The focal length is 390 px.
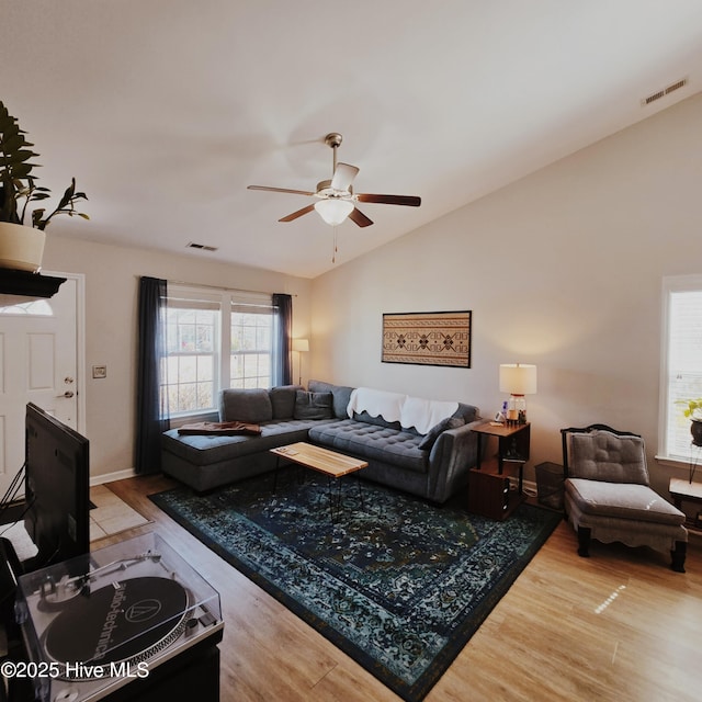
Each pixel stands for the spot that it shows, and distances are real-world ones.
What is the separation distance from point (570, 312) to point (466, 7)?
266 cm

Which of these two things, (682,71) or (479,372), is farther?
(479,372)

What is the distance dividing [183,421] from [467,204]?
13.7ft

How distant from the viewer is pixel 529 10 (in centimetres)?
214

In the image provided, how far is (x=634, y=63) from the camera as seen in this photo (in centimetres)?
266

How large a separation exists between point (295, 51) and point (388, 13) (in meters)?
0.53

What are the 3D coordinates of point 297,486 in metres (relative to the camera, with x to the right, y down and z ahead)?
(-0.54, 1.38, 3.94)

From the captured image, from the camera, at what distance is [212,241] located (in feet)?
14.2

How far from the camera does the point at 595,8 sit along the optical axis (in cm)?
220

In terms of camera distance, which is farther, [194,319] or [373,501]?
[194,319]

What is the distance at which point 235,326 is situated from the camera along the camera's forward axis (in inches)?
205

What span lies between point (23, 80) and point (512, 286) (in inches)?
159

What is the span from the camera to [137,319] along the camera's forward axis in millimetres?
4207

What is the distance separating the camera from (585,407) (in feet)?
12.0

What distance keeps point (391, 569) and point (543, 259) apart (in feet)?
10.4

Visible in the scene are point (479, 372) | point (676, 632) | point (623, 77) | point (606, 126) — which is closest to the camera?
point (676, 632)

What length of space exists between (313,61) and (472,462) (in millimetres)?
3513

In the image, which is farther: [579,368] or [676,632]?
[579,368]

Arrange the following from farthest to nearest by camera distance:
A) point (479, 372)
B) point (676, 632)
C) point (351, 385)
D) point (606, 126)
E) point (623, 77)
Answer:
1. point (351, 385)
2. point (479, 372)
3. point (606, 126)
4. point (623, 77)
5. point (676, 632)

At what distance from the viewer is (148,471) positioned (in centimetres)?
425

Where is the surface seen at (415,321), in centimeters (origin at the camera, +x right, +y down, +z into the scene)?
(80, -36, 483)

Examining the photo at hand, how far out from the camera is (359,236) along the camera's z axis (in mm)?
4820

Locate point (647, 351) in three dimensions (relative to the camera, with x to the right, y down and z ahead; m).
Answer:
(2.54, 0.00, 3.32)
